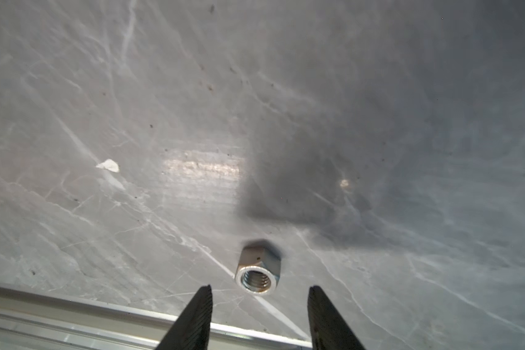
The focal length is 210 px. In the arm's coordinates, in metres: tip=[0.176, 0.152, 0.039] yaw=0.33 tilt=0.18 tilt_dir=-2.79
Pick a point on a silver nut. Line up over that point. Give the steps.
Silver nut: pixel (257, 277)
Spot straight below the gripper: (263, 266)
Error right in the image ≈ -0.003 m
Error up in the image ≈ -0.012 m
Image right, in the arm's axes = (cos(yaw), sin(yaw)) = (cos(0.33), sin(0.33)) = (0.946, 0.324)
Image up, in the arm's axes = (-sin(yaw), cos(yaw)) = (-0.324, 0.946)
Move = error right * image right + error up * image up = -0.003 * (0.946, 0.324) + (-0.012) * (-0.324, 0.946) = (0.001, -0.012) m
Goal = tip + move = (0.176, 0.152) + (0.001, -0.012) = (0.177, 0.140) m
Length of the move = sqrt(0.001^2 + (-0.012)^2) = 0.012 m
Already lined up (within 0.02 m)? 0.012 < 0.02, so yes
